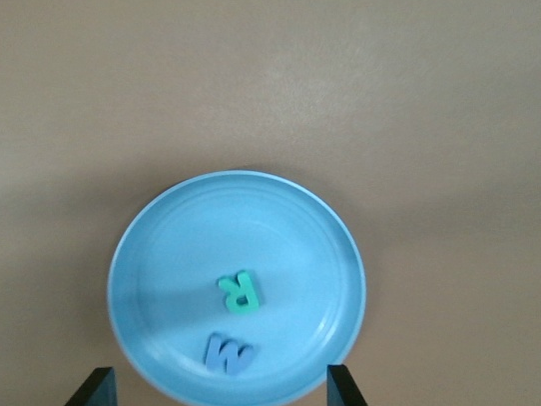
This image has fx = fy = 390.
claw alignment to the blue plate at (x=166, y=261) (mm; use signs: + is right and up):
[-53, 20]
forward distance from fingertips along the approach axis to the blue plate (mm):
148
